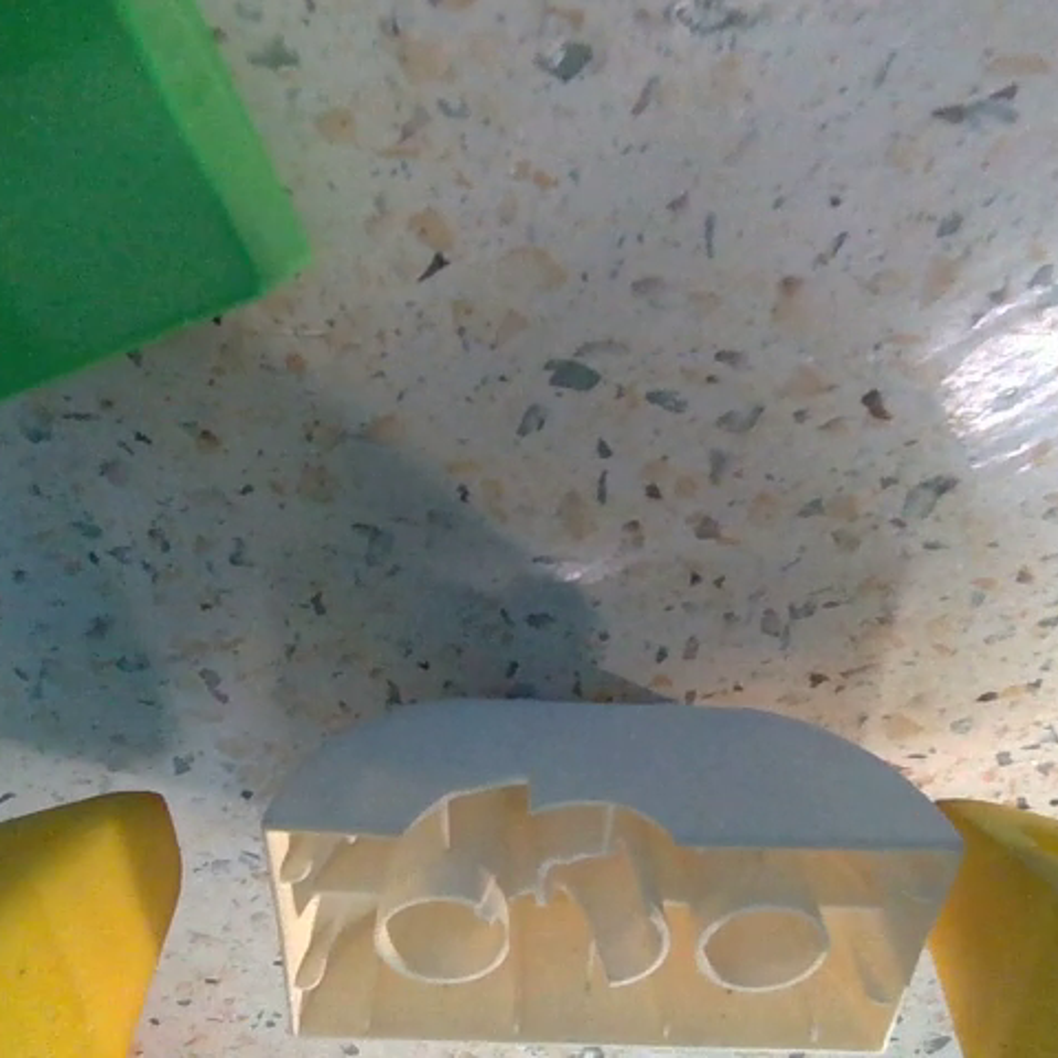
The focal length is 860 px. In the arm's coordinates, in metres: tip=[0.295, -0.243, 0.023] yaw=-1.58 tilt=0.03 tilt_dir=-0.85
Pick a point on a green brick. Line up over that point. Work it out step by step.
Green brick: at (25, 177)
Going straight down, the gripper lands at: (542, 843)
Error right in the picture ≈ -0.037 m
Error up in the picture ≈ 0.069 m
Picture right, in the arm's axes = (cos(yaw), sin(yaw)) = (cos(-1.58), sin(-1.58)) = (-0.009, -1.000)
Picture up, in the arm's axes = (-sin(yaw), cos(yaw)) = (1.000, -0.009)
Move = error right * picture right + error up * picture up = -0.037 * (-0.009, -1.000) + 0.069 * (1.000, -0.009) = (0.069, 0.036) m
Target = tip + move = (0.295, -0.243) + (0.069, 0.036) = (0.364, -0.207) m
Length of the move = sqrt(0.069^2 + 0.036^2) = 0.078 m
Lined up before moving (within 0.02 m)? 0.078 >= 0.02, so no
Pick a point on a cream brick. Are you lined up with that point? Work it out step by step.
Cream brick: at (598, 882)
Going straight down, the gripper lands at: (542, 843)
Error right in the picture ≈ 0.005 m
Error up in the picture ≈ 0.002 m
Picture right, in the arm's axes = (cos(yaw), sin(yaw)) = (cos(-1.58), sin(-1.58)) = (-0.009, -1.000)
Picture up, in the arm's axes = (-sin(yaw), cos(yaw)) = (1.000, -0.009)
Move = error right * picture right + error up * picture up = 0.005 * (-0.009, -1.000) + 0.002 * (1.000, -0.009) = (0.002, -0.005) m
Target = tip + move = (0.295, -0.243) + (0.002, -0.005) = (0.297, -0.248) m
Length of the move = sqrt(0.002^2 + (-0.005)^2) = 0.005 m
Lined up (within 0.02 m)? 0.005 < 0.02, so yes
